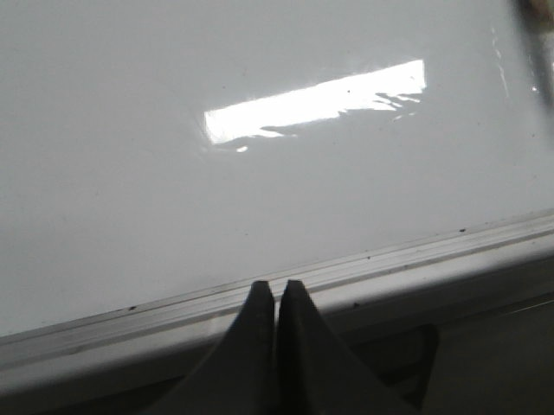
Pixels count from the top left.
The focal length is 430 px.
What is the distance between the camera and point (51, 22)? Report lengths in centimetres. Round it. 17cm
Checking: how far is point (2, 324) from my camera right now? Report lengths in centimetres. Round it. 15cm
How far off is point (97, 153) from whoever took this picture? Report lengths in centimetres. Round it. 16cm
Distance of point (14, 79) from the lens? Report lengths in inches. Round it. 6in
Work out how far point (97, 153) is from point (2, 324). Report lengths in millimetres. 67mm
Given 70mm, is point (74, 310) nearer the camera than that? no
